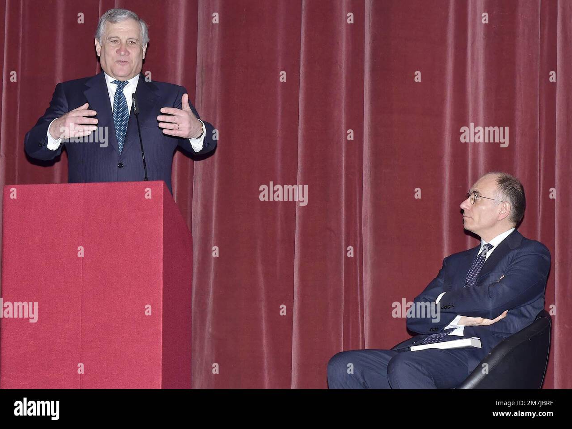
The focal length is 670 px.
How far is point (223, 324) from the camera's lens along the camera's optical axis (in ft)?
11.6

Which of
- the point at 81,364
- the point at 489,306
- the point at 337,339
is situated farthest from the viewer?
the point at 337,339

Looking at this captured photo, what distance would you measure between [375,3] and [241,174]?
47.5 inches

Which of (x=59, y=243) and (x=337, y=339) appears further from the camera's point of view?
(x=337, y=339)

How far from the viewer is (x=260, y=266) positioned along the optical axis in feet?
11.7

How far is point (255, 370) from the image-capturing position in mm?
3515

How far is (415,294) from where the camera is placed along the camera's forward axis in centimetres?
353

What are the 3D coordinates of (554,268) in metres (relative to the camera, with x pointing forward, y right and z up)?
(3.57, 1.44, -0.29)

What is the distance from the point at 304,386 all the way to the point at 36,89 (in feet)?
7.26

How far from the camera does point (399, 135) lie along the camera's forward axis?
3610 mm

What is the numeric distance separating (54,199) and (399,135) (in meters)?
2.09

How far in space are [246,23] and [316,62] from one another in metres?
0.44

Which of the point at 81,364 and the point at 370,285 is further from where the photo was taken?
the point at 370,285

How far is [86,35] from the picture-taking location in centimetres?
375

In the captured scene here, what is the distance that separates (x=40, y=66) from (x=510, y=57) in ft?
8.57

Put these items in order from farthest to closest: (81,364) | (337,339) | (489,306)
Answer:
1. (337,339)
2. (489,306)
3. (81,364)

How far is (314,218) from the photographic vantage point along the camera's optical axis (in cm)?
357

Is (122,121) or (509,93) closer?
(122,121)

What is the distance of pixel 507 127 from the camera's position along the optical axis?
3604mm

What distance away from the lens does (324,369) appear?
3505mm

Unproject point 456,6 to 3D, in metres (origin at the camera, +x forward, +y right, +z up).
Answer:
(3.69, 0.95, 1.15)

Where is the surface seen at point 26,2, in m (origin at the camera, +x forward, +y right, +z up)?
(3.79, -1.48, 1.21)

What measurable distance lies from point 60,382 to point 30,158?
205 centimetres
